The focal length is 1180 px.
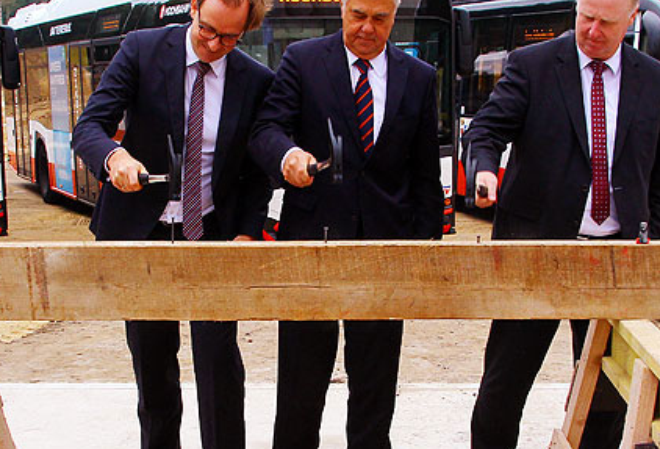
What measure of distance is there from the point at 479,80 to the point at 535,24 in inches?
64.4

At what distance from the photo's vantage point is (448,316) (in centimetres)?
323

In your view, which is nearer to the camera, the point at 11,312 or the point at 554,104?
the point at 11,312

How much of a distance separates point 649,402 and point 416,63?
155 cm

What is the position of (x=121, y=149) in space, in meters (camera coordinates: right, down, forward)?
(-0.66, -0.24, 3.77)

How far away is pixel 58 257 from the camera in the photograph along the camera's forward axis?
10.4ft

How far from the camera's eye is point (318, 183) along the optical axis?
396 centimetres

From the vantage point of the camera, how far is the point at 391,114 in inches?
156

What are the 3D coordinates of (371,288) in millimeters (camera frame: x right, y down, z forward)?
(111, 171, 3137)

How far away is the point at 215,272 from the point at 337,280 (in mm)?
325

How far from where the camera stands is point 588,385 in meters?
3.68

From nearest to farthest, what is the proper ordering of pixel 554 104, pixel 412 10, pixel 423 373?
pixel 554 104, pixel 423 373, pixel 412 10

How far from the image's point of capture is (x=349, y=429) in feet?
13.5

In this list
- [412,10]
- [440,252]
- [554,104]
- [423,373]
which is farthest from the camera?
[412,10]

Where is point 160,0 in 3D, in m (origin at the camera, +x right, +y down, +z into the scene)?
(-2.01, -2.64, 14.17)

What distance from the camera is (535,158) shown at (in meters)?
3.99

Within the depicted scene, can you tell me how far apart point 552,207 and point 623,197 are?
0.77 ft

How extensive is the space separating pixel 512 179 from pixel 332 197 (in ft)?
2.07

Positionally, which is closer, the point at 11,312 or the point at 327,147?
the point at 11,312

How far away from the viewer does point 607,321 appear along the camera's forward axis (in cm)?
363

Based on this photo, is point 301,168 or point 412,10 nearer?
point 301,168

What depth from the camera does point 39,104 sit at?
20059 millimetres

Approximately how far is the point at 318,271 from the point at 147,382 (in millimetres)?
1317
